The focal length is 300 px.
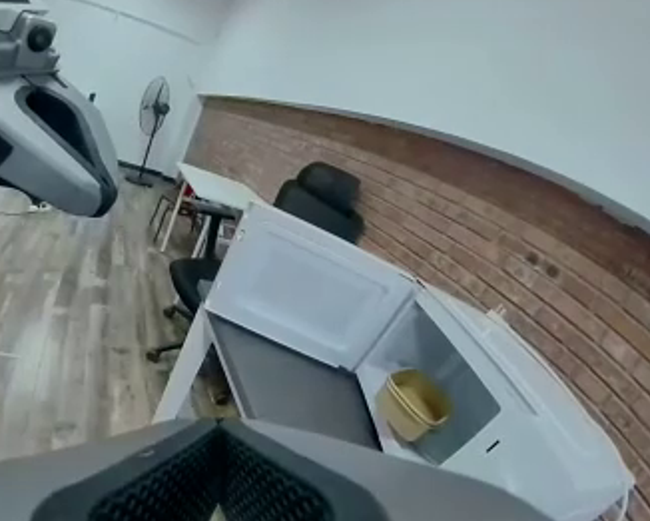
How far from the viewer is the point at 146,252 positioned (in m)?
1.99

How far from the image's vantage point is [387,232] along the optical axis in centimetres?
131.7

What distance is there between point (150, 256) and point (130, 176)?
2039 millimetres

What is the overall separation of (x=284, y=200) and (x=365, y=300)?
42.57 inches

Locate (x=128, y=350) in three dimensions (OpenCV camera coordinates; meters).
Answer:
(-0.892, 0.428, 1.162)

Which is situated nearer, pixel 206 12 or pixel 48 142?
pixel 48 142

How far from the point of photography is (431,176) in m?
1.22

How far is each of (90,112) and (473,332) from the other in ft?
1.78

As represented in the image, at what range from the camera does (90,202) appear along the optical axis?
4.95 inches

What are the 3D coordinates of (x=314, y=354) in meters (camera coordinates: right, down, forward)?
(-0.018, 0.200, 0.640)

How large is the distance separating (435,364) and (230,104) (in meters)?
3.21

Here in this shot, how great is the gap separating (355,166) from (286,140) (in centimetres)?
73.9

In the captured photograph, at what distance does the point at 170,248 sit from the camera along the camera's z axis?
223.9 centimetres

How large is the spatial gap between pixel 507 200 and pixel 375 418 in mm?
839

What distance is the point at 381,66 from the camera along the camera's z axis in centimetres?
134.5

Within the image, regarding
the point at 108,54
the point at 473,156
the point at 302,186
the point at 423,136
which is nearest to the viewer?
the point at 473,156

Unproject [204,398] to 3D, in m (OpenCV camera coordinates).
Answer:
(-0.524, 0.640, 1.224)

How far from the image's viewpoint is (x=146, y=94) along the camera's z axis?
122.67 inches

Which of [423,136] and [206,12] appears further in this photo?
[206,12]

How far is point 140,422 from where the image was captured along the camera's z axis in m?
0.92

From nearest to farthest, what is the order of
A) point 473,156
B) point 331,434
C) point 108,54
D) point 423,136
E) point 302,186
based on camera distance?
point 331,434 < point 473,156 < point 423,136 < point 302,186 < point 108,54

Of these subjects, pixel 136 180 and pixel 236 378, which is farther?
pixel 136 180

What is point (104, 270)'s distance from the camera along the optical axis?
152.4cm
